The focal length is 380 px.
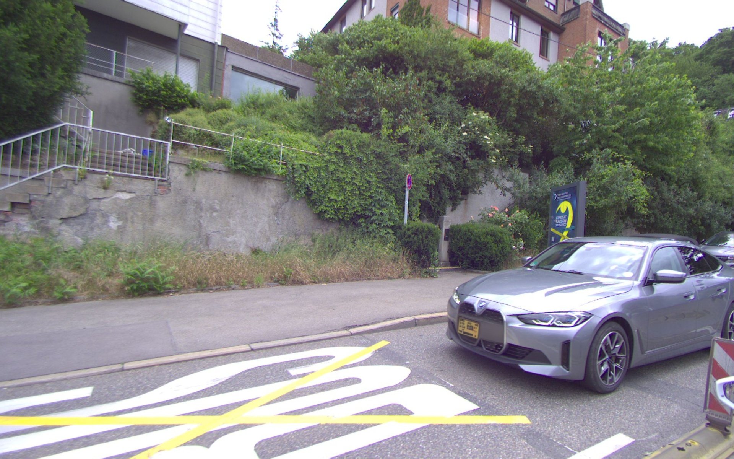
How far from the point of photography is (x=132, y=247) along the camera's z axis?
7987 millimetres

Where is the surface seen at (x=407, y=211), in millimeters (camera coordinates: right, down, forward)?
(1173, -609, 11654)

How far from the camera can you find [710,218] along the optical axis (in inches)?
653

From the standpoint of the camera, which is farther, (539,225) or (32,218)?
(539,225)

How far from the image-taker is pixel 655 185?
15.1 m

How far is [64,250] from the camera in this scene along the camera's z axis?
7.41 m

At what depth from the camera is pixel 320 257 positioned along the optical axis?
31.8 ft

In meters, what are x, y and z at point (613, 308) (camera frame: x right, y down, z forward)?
(2.40, 0.72, 3.70)

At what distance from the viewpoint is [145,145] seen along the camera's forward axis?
1224cm

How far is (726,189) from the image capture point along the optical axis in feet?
57.0

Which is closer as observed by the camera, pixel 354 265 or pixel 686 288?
pixel 686 288

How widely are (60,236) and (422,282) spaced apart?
756 cm

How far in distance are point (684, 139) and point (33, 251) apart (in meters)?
21.2

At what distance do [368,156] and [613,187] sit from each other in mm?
7839

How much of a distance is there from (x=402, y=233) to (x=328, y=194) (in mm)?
2313

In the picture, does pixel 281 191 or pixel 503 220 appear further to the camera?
pixel 503 220

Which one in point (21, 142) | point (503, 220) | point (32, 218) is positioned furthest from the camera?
point (503, 220)

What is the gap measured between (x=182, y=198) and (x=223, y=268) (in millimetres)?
2295

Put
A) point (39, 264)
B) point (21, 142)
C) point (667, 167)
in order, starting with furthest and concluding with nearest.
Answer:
point (667, 167)
point (21, 142)
point (39, 264)

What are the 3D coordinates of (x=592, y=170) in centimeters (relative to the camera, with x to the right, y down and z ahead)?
(757, -201, 1281)

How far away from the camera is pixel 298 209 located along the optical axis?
1041 cm

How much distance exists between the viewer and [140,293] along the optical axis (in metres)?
6.70

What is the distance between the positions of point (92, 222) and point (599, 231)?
625 inches
